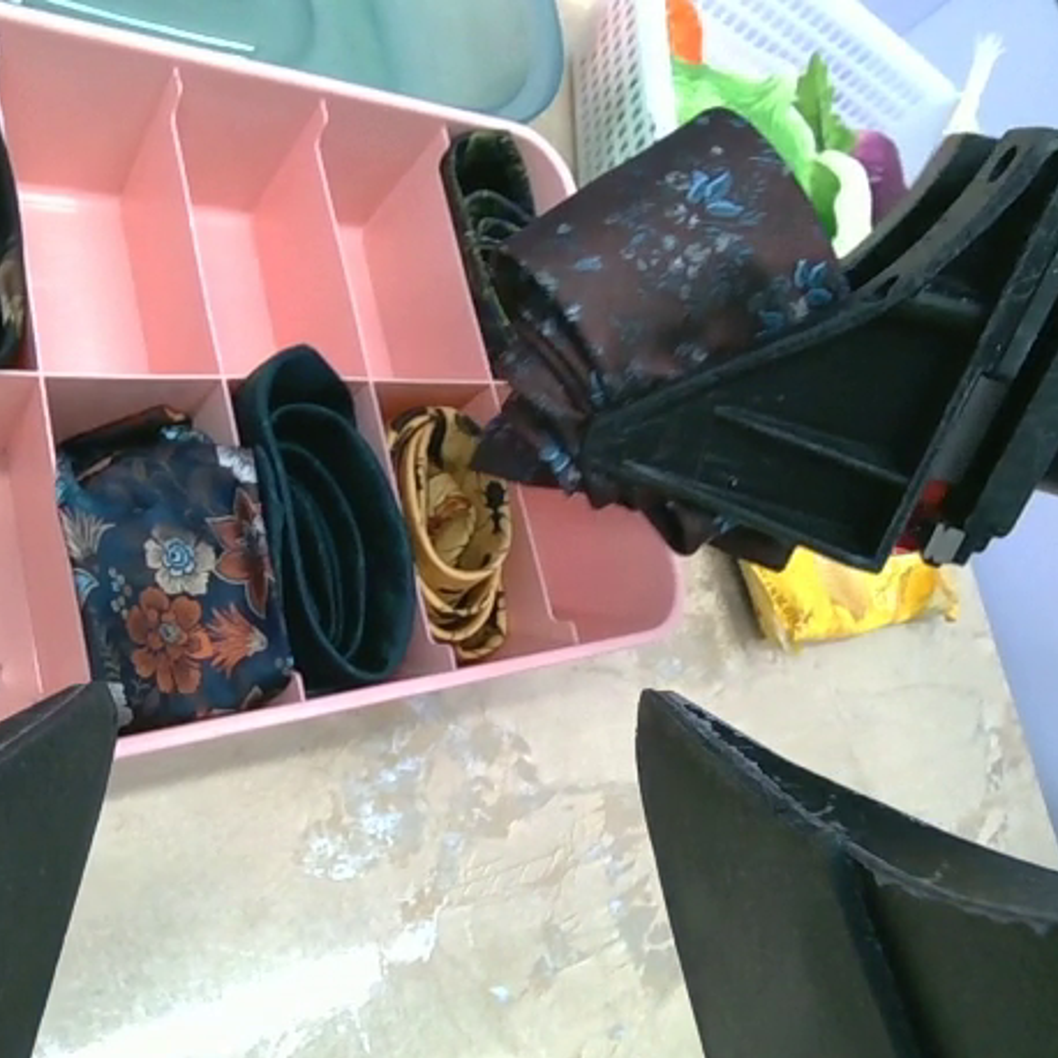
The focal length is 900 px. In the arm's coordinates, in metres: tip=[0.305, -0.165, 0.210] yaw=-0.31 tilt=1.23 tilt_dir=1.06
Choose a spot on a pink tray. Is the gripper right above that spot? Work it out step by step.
Pink tray: pixel (225, 209)
Where the gripper would land: (96, 796)
Gap right in the picture ≈ 0.021 m
Gap up in the picture ≈ 0.248 m
Picture right, in the arm's axes = (cos(yaw), sin(yaw)) = (cos(-0.31), sin(-0.31)) = (0.952, -0.305)
Picture up, in the arm's axes = (-sin(yaw), cos(yaw)) = (0.305, 0.952)
Move = gap right × picture right + gap up × picture up = 0.021 × (0.952, -0.305) + 0.248 × (0.305, 0.952) = (0.096, 0.230) m
Goal = tip + move = (0.305, -0.165) + (0.096, 0.230) = (0.401, 0.065) m
Length of the move = √(0.096² + 0.230²) = 0.249 m
Lined up (within 0.02 m)? 0.249 ≥ 0.02, so no
